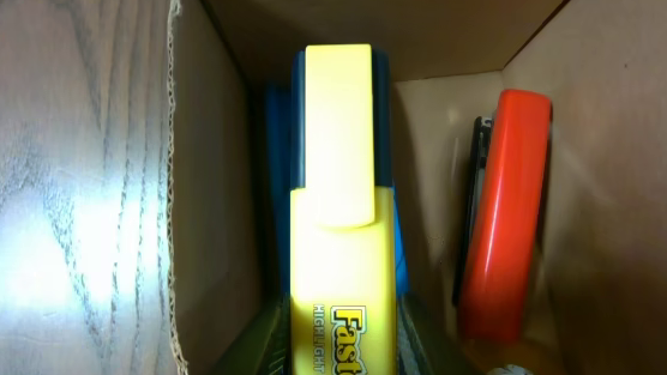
(1) Which has more distance from the camera: pixel (424, 283) or pixel (247, 44)?
Solution: Pixel (424, 283)
